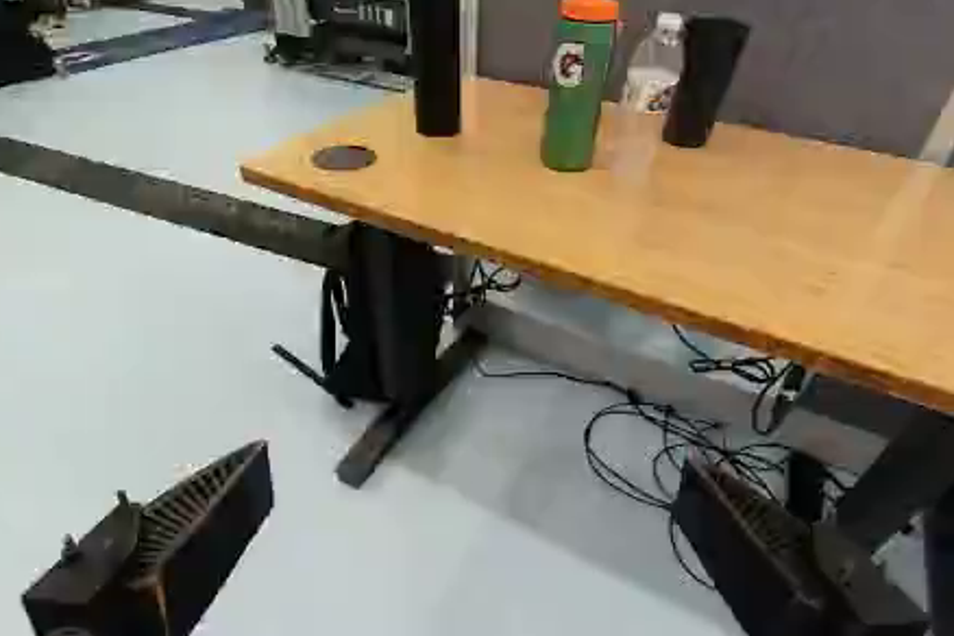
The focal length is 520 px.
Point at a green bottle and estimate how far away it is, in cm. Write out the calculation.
Pixel: (576, 96)
Opposite edges: (550, 72), (606, 82)
Size in pixels = sqrt((606 - 550)^2 + (82 - 72)^2) = 57 px
Actual size ≈ 7.1 cm
Distance from the camera = focal length * actual size / size in pixels = 520 * 7.1 / 57 = 64.8 cm
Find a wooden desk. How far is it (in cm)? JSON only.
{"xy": [802, 251], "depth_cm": 58.0}
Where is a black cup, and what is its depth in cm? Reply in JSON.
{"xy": [708, 86], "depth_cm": 73.8}
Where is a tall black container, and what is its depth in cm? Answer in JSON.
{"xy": [438, 59], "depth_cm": 72.8}
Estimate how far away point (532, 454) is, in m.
1.14
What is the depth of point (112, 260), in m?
1.70
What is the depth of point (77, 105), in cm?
291.0
